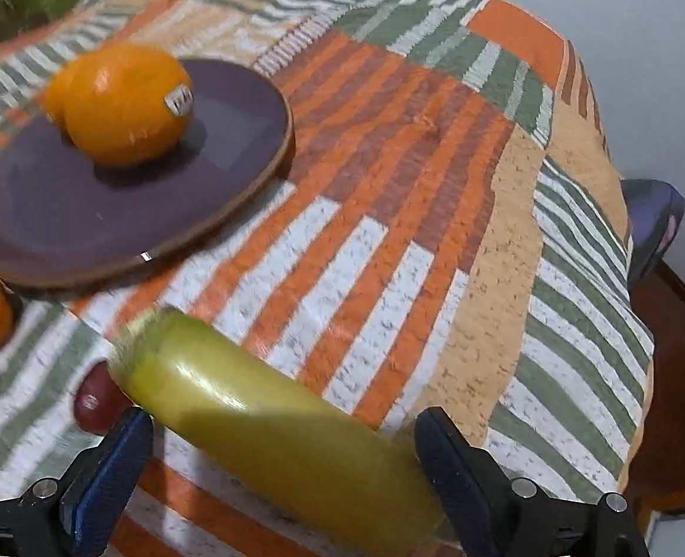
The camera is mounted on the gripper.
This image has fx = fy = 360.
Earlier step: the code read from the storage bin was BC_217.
> How much more distant from the viewpoint is the plate seen at [56, 223] than the dark red plum seen at [94, 400]? Reply in plain English.
Along the optical axis, the plate seen at [56, 223] is offset behind the dark red plum seen at [94, 400] by 5.0 cm.
> For the spot at pixel [149, 61] and the spot at pixel [52, 116], which is farther from the camera? Reply in plain English.
Seen from the camera, of the spot at pixel [149, 61] and the spot at pixel [52, 116] the further one is the spot at pixel [52, 116].
> The yellow-green squash seen at [269, 430] or the spot at pixel [247, 173]: which one is farther away from the camera? Reply in plain English.
Between the yellow-green squash seen at [269, 430] and the spot at pixel [247, 173], the object deeper in the scene is the spot at pixel [247, 173].
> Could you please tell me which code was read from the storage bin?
BC_217
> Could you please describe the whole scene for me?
A table is covered with a patterned cloth that has orange, white, green, brown and tan stripes and patches. A dark purple plate holding orange fruit is at the upper left, and a long yellow-green vegetable lies in front with a small dark red, rounded item beside it. Two dark gripper fingers reach in from the bottom of the view, near the vegetable.
> Could you estimate how far the spot at pixel [294, 396] is from the camera? Reply in plain English.
The spot at pixel [294, 396] appears at a camera distance of 10.1 cm.
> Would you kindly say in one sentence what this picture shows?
The picture shows a gripper near a long yellow-green vegetable on a striped tablecloth, with orange fruit on a dark purple plate nearby.
